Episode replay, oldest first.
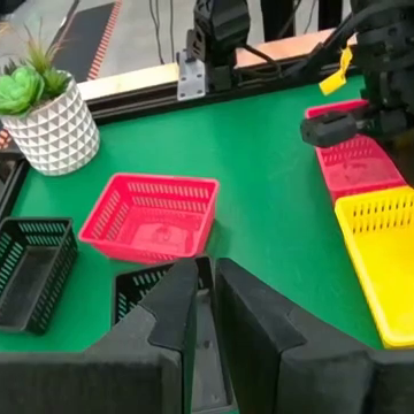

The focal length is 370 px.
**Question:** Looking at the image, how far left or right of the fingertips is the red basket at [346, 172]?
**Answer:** Right 21.1 centimeters.

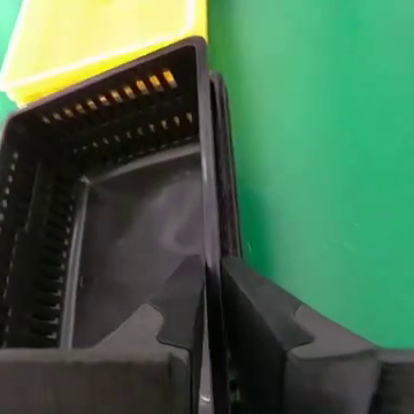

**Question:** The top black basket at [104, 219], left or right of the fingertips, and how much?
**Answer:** Left 5.0 centimeters.

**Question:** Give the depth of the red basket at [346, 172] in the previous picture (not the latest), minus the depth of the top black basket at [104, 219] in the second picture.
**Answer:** 28.3 centimeters.

